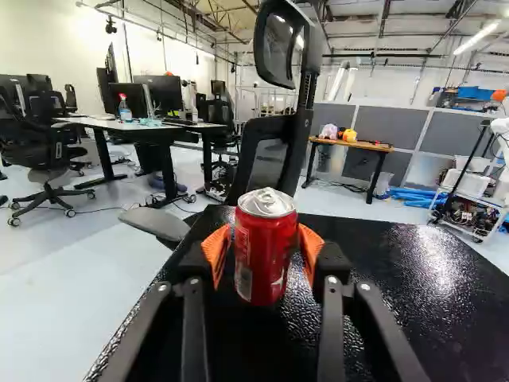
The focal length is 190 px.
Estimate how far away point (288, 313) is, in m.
0.19
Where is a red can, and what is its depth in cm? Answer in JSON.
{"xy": [266, 214], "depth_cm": 15.1}
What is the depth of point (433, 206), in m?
2.16
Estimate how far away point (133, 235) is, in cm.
152.6
